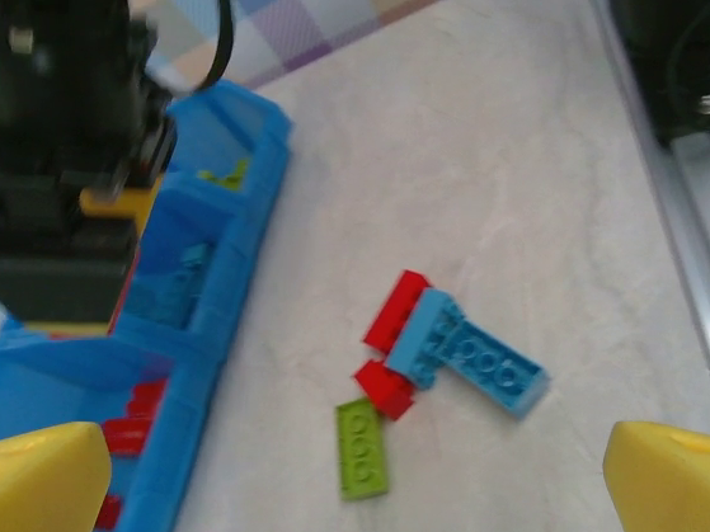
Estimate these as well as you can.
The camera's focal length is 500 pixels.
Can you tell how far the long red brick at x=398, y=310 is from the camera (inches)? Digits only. 14.0
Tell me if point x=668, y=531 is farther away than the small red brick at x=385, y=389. no
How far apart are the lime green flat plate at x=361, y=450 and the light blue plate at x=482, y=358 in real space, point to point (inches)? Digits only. 4.0
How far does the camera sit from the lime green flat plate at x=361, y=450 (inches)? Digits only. 13.2
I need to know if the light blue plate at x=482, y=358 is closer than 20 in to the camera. yes
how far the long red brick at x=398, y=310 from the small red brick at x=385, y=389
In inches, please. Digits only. 2.3
